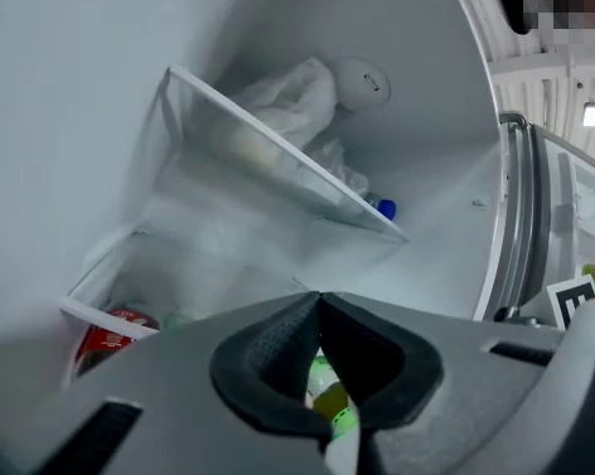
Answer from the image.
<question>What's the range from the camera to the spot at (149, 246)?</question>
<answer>Roughly 344 mm.</answer>
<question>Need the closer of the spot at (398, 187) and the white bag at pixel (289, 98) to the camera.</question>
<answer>The white bag at pixel (289, 98).</answer>
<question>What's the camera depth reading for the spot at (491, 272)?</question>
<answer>Roughly 202 mm.</answer>
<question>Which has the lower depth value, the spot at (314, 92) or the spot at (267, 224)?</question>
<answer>The spot at (314, 92).</answer>
